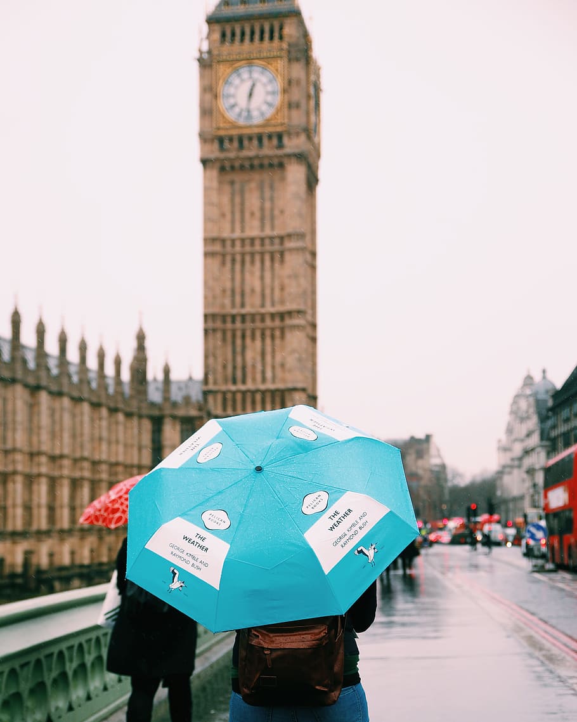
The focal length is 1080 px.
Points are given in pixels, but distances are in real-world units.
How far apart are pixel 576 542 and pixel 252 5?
52.8 metres

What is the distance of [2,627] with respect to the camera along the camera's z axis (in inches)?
243

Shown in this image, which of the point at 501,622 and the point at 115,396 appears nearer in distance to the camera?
the point at 501,622

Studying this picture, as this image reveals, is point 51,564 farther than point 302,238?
No

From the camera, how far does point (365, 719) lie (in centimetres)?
368

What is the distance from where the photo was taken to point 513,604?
17875mm

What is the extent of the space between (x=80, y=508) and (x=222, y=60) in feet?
107

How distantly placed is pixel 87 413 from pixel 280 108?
25928mm

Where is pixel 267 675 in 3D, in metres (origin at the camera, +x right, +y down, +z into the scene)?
(-0.06, 0.98, 3.35)

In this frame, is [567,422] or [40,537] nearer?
[40,537]

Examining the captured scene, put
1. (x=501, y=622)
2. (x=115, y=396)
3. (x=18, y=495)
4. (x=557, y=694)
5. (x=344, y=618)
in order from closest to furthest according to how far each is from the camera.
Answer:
(x=344, y=618) → (x=557, y=694) → (x=501, y=622) → (x=18, y=495) → (x=115, y=396)

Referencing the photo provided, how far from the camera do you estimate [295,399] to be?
68.9 m

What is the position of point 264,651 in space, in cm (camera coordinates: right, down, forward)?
(-8, 91, 337)

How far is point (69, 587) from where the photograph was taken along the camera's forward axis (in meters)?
51.4

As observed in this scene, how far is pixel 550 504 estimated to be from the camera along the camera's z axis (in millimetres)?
34781

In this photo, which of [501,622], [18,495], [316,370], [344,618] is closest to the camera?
[344,618]

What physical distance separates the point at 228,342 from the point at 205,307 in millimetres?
2842

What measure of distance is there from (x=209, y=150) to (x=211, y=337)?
488 inches

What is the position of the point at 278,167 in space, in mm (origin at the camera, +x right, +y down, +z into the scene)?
(-692, -12813, 71125)

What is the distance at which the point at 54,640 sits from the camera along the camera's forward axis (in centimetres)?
664

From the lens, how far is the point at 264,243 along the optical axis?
7144cm

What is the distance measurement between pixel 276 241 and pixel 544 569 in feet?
140

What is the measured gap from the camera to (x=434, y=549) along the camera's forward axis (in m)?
68.8
